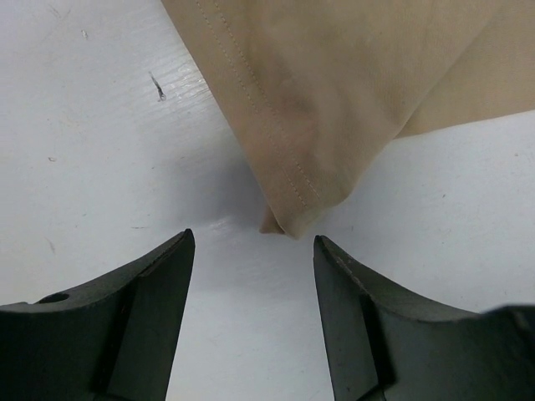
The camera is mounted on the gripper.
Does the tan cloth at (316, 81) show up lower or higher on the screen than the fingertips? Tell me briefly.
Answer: The tan cloth at (316, 81) is higher in the picture.
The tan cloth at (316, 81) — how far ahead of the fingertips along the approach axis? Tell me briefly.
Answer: About 2.6 inches along the axis.
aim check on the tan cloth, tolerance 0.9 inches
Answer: No.
